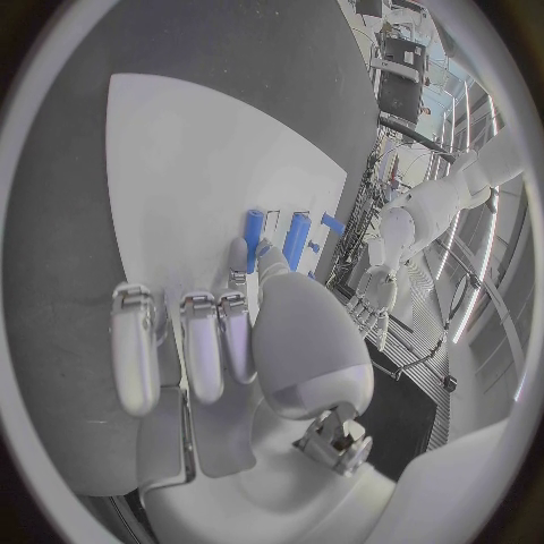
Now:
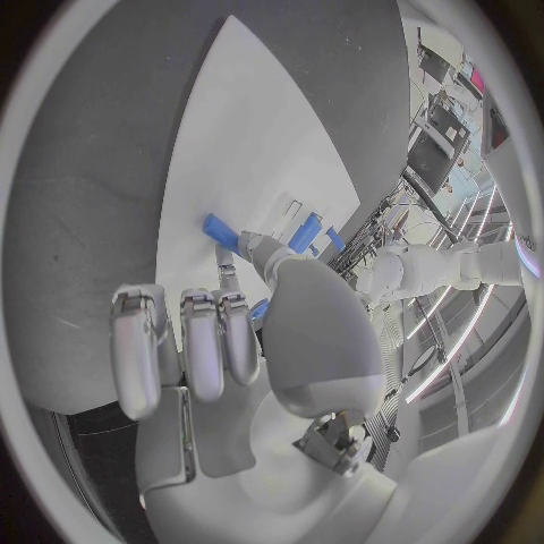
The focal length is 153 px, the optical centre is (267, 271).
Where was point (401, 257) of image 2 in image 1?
[407, 207]
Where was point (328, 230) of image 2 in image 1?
[322, 219]
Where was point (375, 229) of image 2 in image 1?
[372, 190]
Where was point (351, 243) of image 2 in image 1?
[352, 216]
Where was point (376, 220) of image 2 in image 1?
[369, 180]
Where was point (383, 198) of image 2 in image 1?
[369, 156]
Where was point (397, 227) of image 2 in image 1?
[391, 176]
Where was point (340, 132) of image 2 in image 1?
[294, 112]
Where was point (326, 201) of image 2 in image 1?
[309, 191]
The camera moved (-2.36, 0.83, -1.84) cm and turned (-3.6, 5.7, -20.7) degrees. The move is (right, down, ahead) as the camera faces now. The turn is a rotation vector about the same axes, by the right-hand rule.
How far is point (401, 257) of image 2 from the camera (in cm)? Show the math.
Same point in image 1: (407, 207)
Lens distortion: too large to triangulate
Depth ≈ 29.8 cm
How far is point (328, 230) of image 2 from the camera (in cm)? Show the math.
Same point in image 1: (322, 219)
Lens distortion: too large to triangulate
Depth ≈ 28.9 cm
